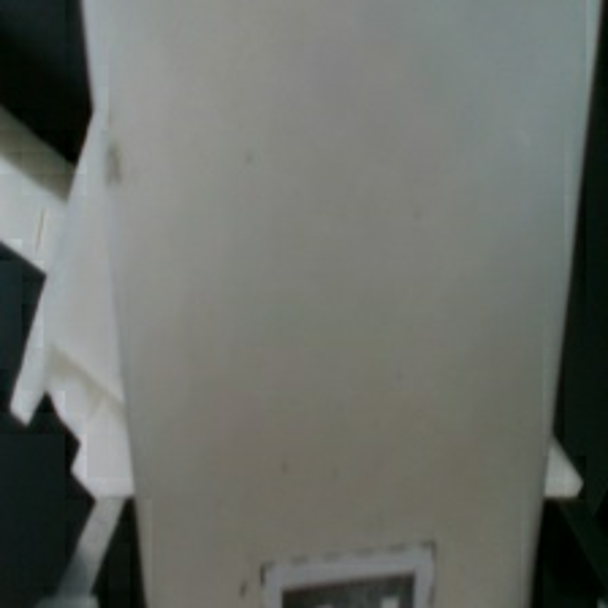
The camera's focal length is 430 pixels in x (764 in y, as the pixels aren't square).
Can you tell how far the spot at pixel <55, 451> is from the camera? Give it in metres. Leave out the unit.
0.236
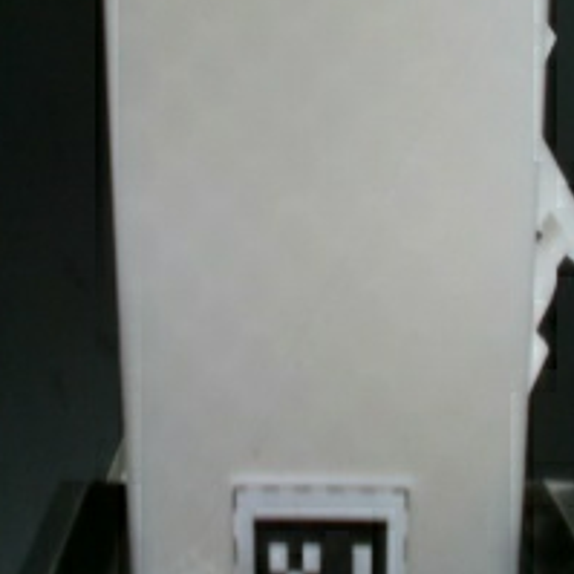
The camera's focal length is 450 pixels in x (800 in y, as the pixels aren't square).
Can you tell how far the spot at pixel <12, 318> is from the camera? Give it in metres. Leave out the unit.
0.247
